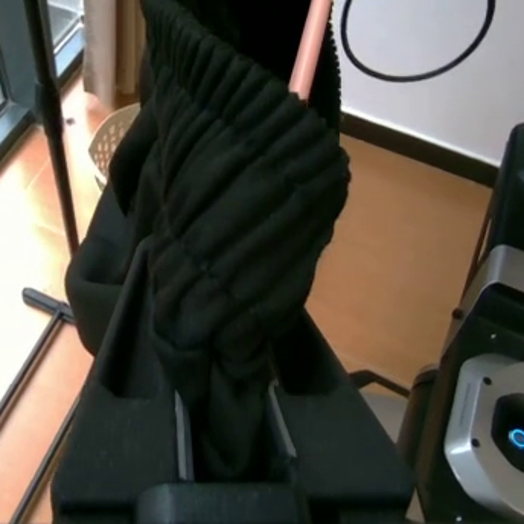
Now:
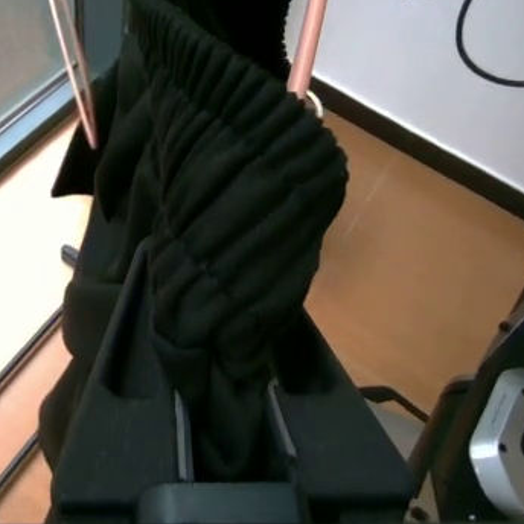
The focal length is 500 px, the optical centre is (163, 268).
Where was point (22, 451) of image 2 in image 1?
[21, 505]
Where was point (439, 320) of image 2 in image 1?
[404, 291]
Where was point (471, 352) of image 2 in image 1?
[439, 316]
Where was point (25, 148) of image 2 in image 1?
out of view
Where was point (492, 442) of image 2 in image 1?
[465, 438]
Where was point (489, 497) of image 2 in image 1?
[469, 493]
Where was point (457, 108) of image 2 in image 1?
[382, 83]
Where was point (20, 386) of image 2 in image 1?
[4, 441]
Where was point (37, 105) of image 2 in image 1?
out of view
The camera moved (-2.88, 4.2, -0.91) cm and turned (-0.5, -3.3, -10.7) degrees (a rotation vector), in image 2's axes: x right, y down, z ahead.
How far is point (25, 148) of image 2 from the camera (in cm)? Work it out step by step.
In image 1: out of view, so can't triangulate
Estimated depth ≈ 150.2 cm
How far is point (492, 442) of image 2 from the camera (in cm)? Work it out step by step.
In image 1: (465, 438)
Lens distortion: too large to triangulate
Estimated depth ≈ 41.5 cm
